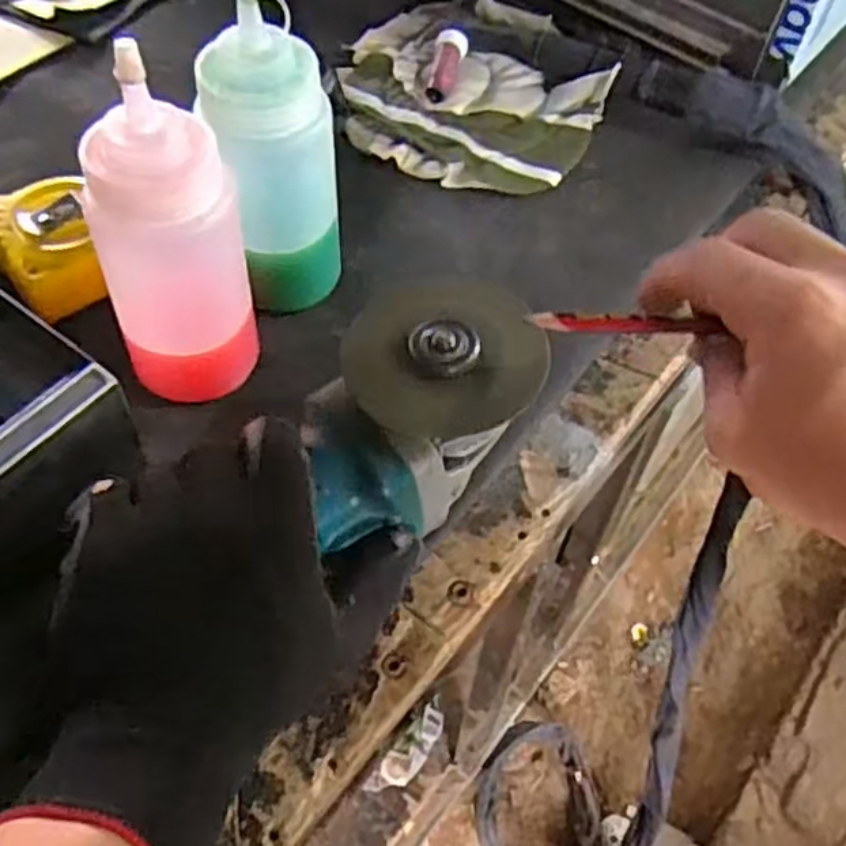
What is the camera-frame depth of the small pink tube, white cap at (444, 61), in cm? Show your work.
Edge pixels: (452, 28), (438, 103)
Actual size across the view ≈ 5.4 cm
Apparent size = √((452 − 438)² + (103 − 28)²) = 76 px
Focal length ≈ 860 px
Depth = focal length × actual size ÷ apparent size = 860 × 5.4 ÷ 76 = 61.1 cm
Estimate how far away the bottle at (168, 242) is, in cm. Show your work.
Edge pixels: (115, 39), (228, 394)
Actual size across the view ≈ 17.4 cm
Apparent size = √((228 − 115)² + (394 − 39)²) = 373 px
Depth = focal length × actual size ÷ apparent size = 860 × 17.4 ÷ 373 = 40.1 cm
